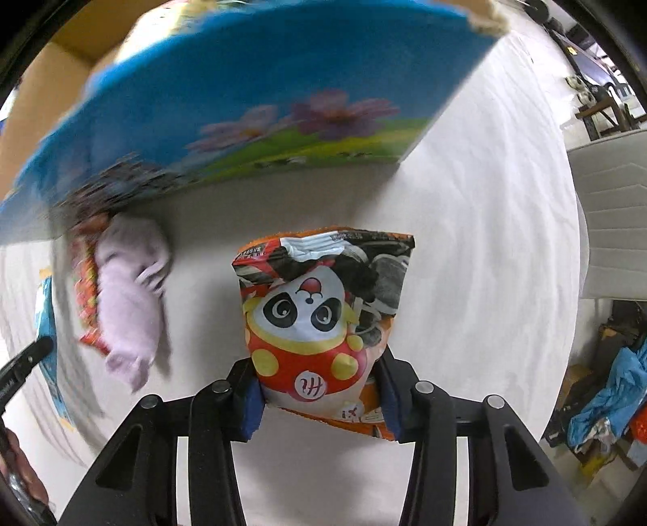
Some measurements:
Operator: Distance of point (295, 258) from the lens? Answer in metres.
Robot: 0.082
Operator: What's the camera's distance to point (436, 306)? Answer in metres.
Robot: 0.140
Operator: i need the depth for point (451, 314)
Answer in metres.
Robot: 0.140
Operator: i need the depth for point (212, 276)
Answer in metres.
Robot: 0.147
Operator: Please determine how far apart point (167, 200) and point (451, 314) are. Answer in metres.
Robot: 0.203
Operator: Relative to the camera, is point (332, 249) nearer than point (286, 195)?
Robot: Yep
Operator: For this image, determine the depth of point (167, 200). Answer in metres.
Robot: 0.144
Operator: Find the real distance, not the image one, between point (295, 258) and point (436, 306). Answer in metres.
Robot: 0.100
